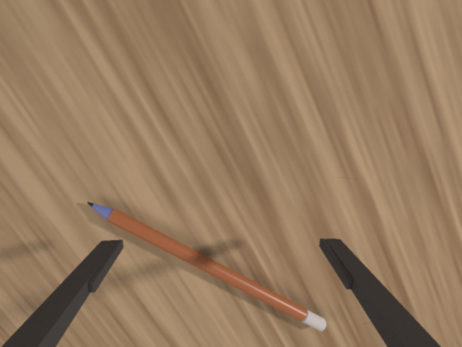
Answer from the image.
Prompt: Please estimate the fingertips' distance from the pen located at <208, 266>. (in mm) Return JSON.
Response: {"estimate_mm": 30}

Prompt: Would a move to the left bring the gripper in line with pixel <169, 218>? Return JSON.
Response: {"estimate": true}

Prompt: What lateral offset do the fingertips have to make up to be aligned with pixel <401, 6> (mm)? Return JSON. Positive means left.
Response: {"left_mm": -80}

